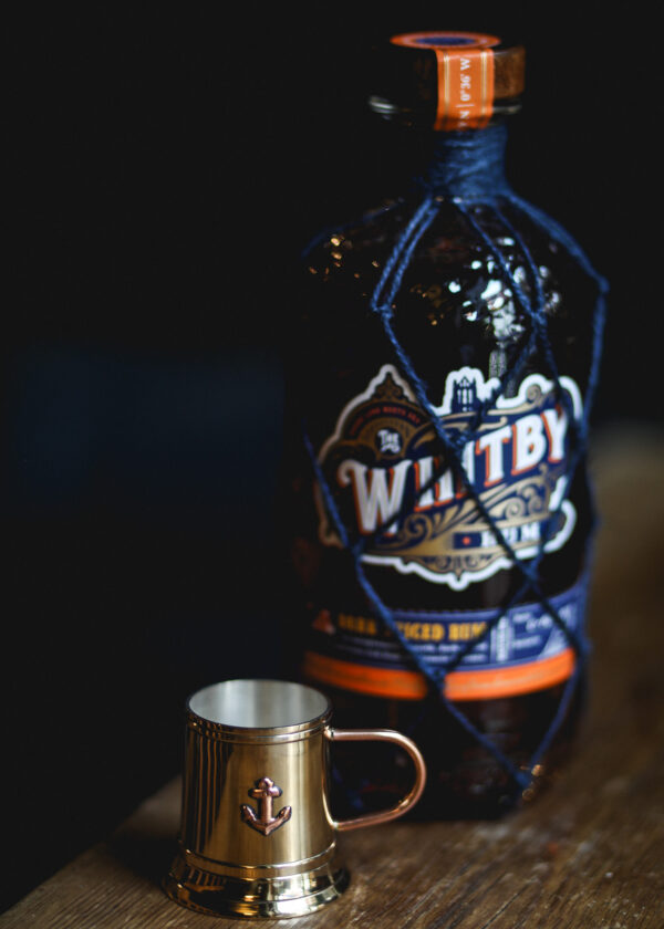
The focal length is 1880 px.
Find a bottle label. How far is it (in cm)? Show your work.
Location: (444, 643)
Endpoints: (304, 660), (579, 632)
Size in the image = sqrt((579 - 304)^2 + (660 - 632)^2) = 276 px
Physical size: about 8.1 cm
Distance = focal length * physical size / size in the image = 1880 * 8.1 / 276 = 55.2 cm
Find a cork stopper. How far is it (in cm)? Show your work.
Location: (447, 80)
Endpoints: (375, 84), (524, 74)
Size in the image = sqrt((524 - 375)^2 + (84 - 74)^2) = 149 px
Physical size: about 4.2 cm
Distance = focal length * physical size / size in the image = 1880 * 4.2 / 149 = 53.0 cm
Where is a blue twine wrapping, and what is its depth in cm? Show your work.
Location: (493, 190)
Endpoints: (476, 135), (520, 787)
Size in the image = sqrt((520 - 476)^2 + (787 - 135)^2) = 653 px
Physical size: about 19.0 cm
Distance = focal length * physical size / size in the image = 1880 * 19.0 / 653 = 54.7 cm
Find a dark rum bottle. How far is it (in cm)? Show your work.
Location: (415, 476)
Endpoints: (443, 33), (448, 813)
Size in the image = sqrt((448 - 443)^2 + (813 - 33)^2) = 780 px
Physical size: about 22.6 cm
Distance = focal length * physical size / size in the image = 1880 * 22.6 / 780 = 54.5 cm
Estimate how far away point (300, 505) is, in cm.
56.1
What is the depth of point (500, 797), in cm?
56.4
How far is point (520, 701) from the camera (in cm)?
56.0
